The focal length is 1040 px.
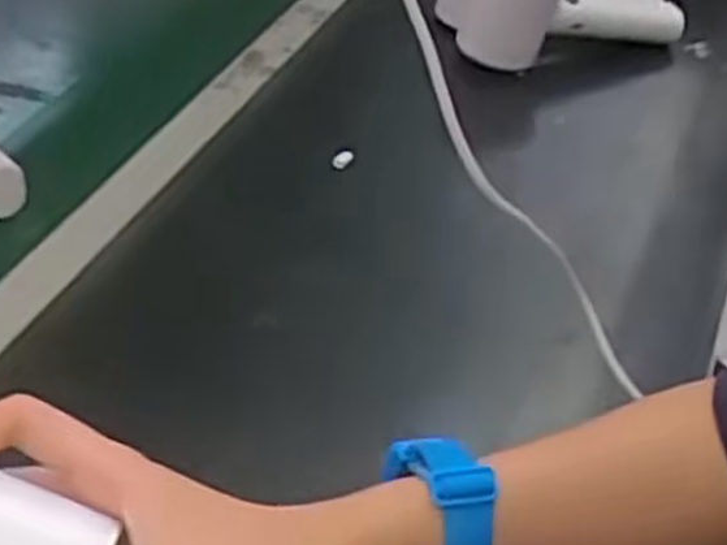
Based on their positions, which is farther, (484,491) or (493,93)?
(493,93)

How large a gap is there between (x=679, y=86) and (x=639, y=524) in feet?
1.36

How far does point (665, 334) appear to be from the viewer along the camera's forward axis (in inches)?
21.72

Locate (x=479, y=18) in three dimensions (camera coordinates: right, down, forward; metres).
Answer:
(0.073, -0.160, 0.699)

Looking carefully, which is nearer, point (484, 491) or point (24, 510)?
point (24, 510)

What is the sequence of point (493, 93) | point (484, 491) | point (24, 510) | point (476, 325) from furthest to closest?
point (493, 93)
point (476, 325)
point (484, 491)
point (24, 510)

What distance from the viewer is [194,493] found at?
350mm

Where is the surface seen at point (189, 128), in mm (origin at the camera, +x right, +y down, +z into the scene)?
(-105, -85, 637)

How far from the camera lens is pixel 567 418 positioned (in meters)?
0.56

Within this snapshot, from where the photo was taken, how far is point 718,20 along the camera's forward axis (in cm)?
78.7

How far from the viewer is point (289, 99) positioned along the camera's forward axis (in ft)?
2.07

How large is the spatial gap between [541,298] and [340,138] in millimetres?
154

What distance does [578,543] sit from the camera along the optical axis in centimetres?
39.2

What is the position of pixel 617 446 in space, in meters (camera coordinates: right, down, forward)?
(0.097, 0.067, 0.399)

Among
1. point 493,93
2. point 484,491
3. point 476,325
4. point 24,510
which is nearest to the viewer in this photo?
point 24,510

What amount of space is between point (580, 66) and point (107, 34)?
726 millimetres

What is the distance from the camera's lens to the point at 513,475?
384mm

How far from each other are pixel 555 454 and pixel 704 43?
1.508 feet

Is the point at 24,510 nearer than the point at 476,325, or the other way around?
the point at 24,510

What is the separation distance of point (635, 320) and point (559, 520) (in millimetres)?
187

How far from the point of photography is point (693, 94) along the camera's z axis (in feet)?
2.38

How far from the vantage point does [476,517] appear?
1.205 ft

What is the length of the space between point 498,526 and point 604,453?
5.1cm
